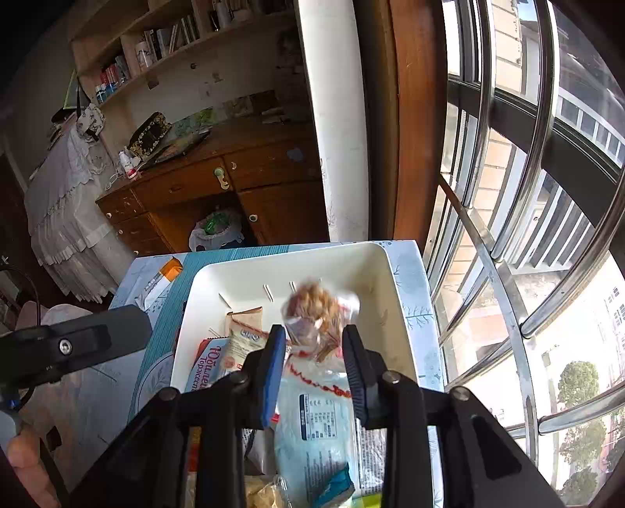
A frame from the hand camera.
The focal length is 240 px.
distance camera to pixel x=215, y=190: 0.819 m.
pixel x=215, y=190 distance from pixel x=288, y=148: 0.330 m.
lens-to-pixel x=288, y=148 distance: 0.690 m.
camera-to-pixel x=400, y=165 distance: 0.433 m.
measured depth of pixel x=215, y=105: 0.991 m.
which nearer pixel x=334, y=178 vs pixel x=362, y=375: Pixel x=362, y=375.
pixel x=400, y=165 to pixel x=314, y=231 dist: 0.562 m.
